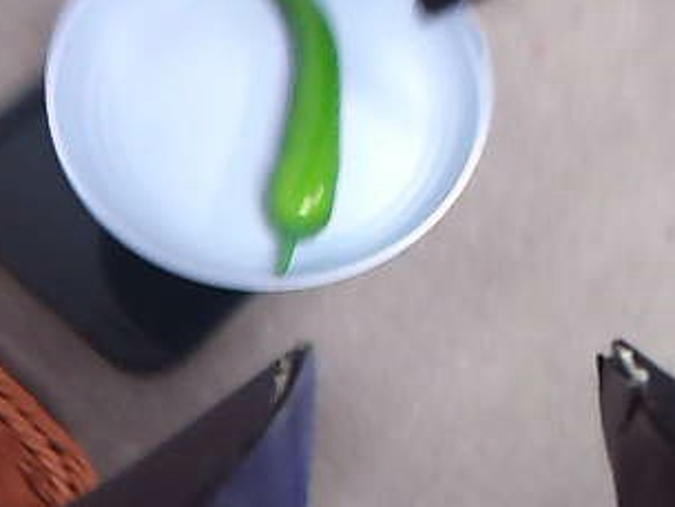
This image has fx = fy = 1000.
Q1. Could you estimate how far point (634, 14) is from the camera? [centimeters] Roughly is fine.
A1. Approximately 59 centimeters.

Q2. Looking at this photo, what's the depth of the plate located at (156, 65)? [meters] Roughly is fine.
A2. 0.50 meters.

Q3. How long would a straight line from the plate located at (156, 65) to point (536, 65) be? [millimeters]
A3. Close to 214 millimeters.

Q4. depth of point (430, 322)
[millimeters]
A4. I'd say 493 millimeters.

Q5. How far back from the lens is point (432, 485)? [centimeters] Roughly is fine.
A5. Roughly 46 centimeters from the viewpoint.

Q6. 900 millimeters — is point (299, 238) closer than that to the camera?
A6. yes

